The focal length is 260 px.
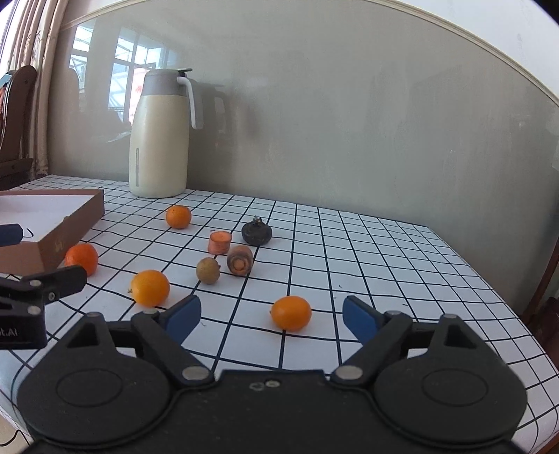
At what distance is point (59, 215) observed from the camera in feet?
1.16

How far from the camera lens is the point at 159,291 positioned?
21.0 centimetres

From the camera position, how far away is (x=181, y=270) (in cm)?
28.4

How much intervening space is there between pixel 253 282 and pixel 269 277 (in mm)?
23

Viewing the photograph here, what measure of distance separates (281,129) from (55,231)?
49.1cm

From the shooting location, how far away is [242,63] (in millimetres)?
504

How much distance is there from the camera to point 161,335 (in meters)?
0.07

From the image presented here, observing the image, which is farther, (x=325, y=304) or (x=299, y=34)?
(x=299, y=34)

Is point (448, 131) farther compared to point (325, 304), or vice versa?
point (448, 131)

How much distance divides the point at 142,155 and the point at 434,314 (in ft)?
1.83

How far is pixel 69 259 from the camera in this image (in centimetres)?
21.4

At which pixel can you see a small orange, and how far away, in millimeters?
[290,312], 206 millimeters

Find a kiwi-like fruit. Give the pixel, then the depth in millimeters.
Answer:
(208, 270), 254 millimeters

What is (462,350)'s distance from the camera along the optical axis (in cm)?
5.6

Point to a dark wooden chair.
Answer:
(17, 122)

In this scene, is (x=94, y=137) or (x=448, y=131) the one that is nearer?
(x=448, y=131)

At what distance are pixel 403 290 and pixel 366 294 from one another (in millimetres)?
59

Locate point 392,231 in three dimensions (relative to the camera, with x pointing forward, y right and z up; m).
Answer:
(0.500, 0.246, 0.014)

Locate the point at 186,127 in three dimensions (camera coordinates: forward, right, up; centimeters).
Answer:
(49.3, -18.2, 23.3)

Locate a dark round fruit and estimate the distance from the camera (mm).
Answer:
(256, 233), 358 mm

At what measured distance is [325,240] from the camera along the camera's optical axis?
1.358 feet
